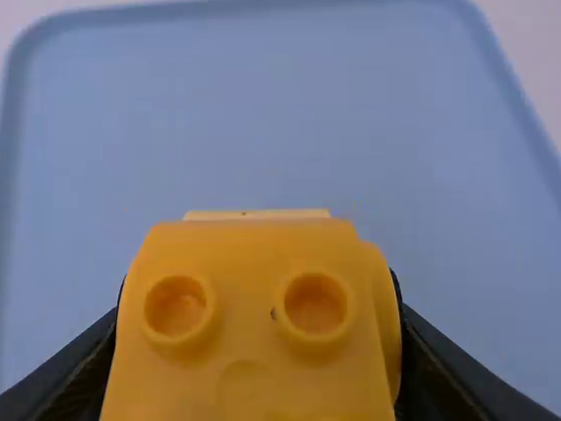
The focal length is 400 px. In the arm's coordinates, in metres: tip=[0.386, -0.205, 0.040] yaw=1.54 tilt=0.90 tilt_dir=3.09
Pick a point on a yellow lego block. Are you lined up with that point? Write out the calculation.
Yellow lego block: at (247, 265)
Where the gripper would land if lowered straight down: (260, 328)
Offset right in the picture ≈ -0.003 m
Offset up in the picture ≈ 0.009 m
Picture right, in the arm's axes = (cos(yaw), sin(yaw)) = (cos(1.54), sin(1.54)) = (0.031, 1.000)
Picture up, in the arm's axes = (-sin(yaw), cos(yaw)) = (-1.000, 0.031)
Move = offset right · picture right + offset up · picture up = -0.003 · (0.031, 1.000) + 0.009 · (-1.000, 0.031) = (-0.009, -0.003) m
Target = tip + move = (0.386, -0.205) + (-0.009, -0.003) = (0.377, -0.208) m
Distance to move = √((-0.009)² + (-0.003)²) = 0.009 m
Lined up (within 0.02 m)? 0.009 < 0.02, so yes
